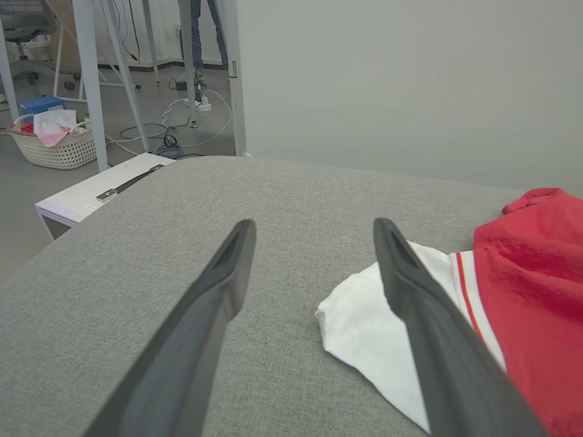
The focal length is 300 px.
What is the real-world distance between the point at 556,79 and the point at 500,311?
1.752 feet

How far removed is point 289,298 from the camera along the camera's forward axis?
23.9 centimetres

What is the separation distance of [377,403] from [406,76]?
574 millimetres

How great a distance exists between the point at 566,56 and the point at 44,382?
803mm

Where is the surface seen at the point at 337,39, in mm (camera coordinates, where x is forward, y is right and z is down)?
(557, 89, -348)

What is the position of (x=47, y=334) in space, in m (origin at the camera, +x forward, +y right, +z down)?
(0.220, -0.180, 0.086)

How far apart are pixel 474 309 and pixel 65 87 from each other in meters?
2.842

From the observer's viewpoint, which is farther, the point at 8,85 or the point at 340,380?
the point at 8,85

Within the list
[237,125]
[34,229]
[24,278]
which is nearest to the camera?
[24,278]

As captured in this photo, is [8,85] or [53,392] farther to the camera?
[8,85]

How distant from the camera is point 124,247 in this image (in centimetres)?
29.6

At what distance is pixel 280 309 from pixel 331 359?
0.053 metres

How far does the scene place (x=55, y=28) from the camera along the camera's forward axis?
2.013 metres

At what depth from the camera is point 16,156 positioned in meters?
1.325

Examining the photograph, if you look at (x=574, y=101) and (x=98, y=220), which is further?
(x=574, y=101)

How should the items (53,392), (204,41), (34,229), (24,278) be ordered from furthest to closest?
(204,41), (34,229), (24,278), (53,392)

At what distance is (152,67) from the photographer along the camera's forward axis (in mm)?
2599

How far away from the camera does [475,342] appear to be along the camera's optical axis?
0.203ft

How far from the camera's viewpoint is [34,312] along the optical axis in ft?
0.776

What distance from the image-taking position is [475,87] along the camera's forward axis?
0.542 m

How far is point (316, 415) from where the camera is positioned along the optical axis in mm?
177

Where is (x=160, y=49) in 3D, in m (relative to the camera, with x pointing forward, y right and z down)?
(2.767, -1.246, -1.613)

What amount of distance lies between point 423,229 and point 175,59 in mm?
3337
